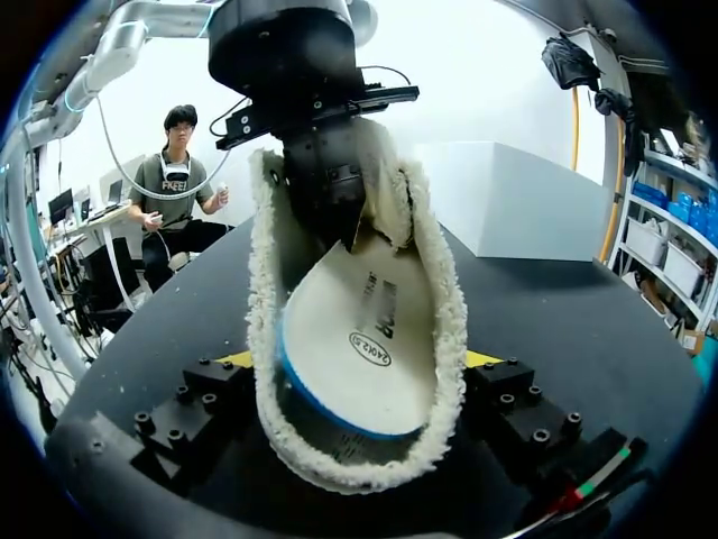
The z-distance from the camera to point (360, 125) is 12.4 cm.
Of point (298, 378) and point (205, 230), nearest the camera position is point (298, 378).
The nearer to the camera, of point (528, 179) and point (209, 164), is point (528, 179).
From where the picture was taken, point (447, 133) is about 121.8 cm away.
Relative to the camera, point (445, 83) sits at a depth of 105.5 cm.
